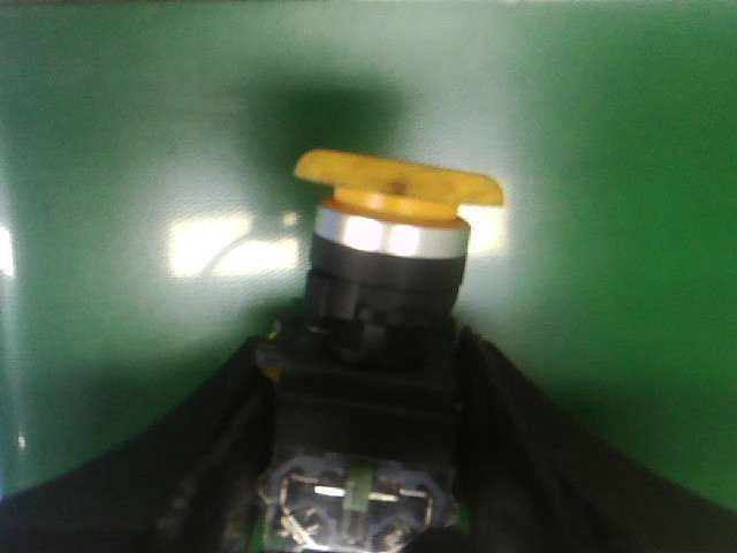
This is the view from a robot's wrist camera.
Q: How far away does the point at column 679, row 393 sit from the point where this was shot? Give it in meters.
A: 0.141
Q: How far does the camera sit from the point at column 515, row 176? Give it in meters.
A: 0.136
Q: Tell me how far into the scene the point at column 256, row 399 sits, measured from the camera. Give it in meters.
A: 0.099
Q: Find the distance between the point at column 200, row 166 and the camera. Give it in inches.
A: 5.3
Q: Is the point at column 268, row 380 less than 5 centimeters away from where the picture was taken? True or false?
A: false
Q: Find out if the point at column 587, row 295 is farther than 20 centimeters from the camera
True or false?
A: false
